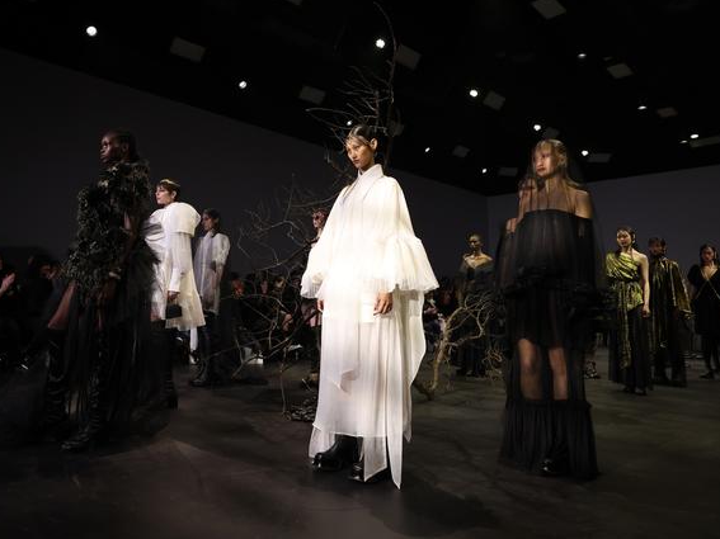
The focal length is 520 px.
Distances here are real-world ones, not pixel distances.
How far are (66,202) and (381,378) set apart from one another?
6065 mm

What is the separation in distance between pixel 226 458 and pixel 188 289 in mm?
1683

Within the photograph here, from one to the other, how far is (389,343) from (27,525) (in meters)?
1.45

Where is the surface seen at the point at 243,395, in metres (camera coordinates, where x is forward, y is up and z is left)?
(4.44, -1.08, 1.00)

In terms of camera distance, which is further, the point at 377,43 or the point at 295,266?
the point at 377,43

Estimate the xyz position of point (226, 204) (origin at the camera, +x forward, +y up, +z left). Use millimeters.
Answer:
(8442, 1058, 2182)

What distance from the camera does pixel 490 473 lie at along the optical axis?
93.7 inches

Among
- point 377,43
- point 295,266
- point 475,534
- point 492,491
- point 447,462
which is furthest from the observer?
point 377,43

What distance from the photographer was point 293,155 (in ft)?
30.8

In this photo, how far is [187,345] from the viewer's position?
21.9 feet

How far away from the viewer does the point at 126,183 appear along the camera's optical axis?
2.62 metres

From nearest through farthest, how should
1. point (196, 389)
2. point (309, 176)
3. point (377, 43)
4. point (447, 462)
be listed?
1. point (447, 462)
2. point (196, 389)
3. point (377, 43)
4. point (309, 176)

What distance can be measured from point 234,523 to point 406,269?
116cm

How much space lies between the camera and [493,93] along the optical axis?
937 cm

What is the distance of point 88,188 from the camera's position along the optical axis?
103 inches

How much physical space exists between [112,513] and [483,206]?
43.6 feet

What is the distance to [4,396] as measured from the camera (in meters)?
2.73

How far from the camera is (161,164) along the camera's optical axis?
7602mm

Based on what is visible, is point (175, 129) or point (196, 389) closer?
point (196, 389)

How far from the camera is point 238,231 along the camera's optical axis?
858 cm

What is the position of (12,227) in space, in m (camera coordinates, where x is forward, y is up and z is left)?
(6.24, 0.51, 4.27)

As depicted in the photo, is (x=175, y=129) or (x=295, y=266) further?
(x=175, y=129)

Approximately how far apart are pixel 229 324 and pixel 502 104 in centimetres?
690
